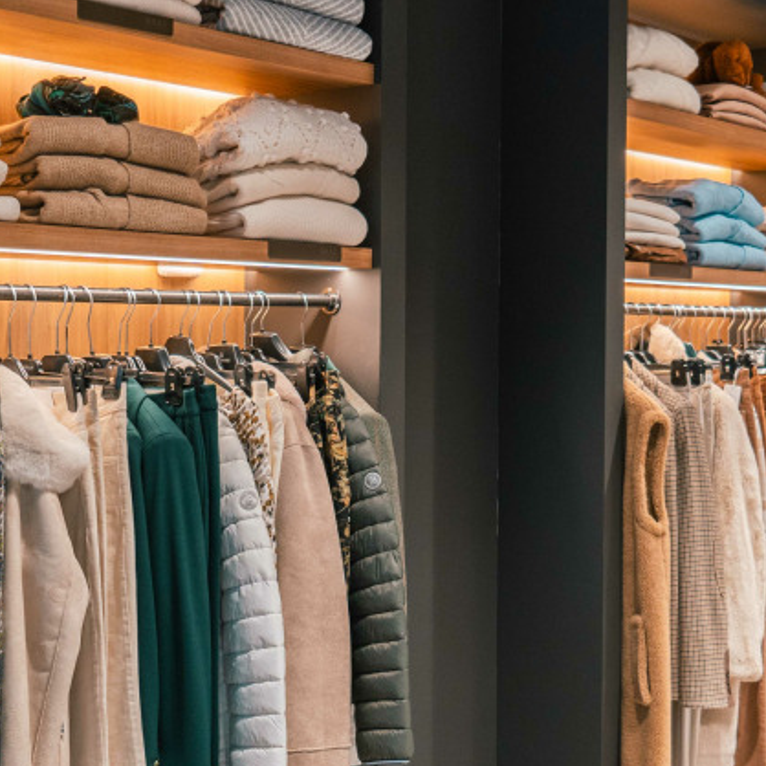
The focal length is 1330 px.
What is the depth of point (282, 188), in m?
2.641
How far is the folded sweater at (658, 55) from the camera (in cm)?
346.5
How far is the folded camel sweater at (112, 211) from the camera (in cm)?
235.4
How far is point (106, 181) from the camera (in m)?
2.369
